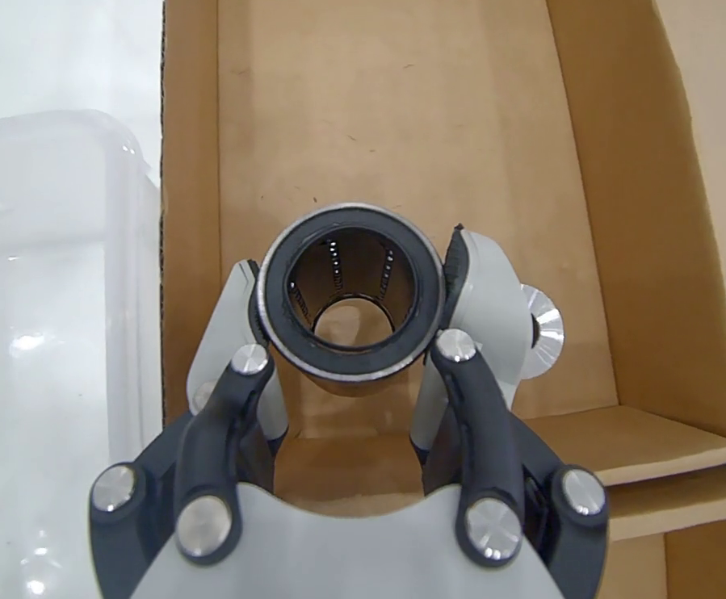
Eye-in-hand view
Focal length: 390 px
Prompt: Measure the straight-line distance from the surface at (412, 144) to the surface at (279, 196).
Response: Straight line: 8 centimeters.

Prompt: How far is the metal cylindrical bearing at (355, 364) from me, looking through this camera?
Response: The camera is 11 centimeters from the metal cylindrical bearing at (355, 364).

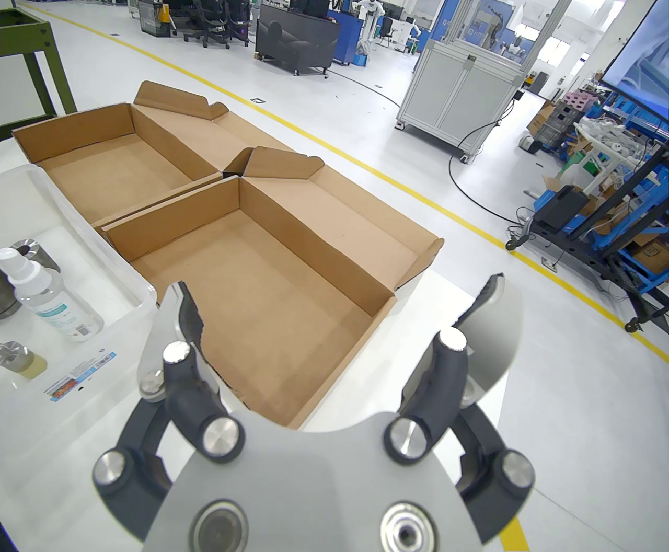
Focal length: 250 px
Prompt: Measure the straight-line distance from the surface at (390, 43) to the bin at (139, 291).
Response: Straight line: 856 centimeters.

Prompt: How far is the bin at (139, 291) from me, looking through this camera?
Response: The camera is 25 centimeters from the bin at (139, 291).

